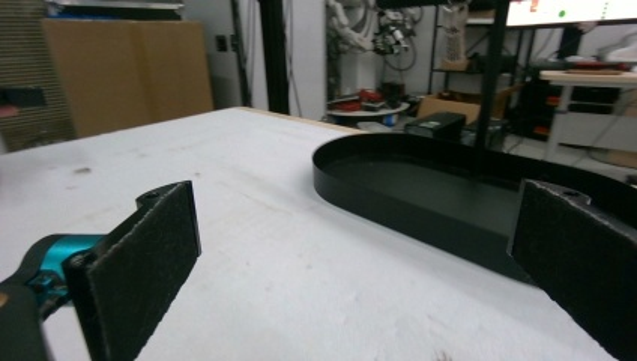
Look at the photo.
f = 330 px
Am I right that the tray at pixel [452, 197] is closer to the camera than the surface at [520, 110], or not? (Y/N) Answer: Y.
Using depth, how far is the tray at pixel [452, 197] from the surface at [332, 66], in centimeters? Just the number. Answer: 296
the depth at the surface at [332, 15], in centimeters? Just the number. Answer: 264
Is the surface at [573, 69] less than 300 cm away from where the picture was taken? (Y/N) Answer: Y.
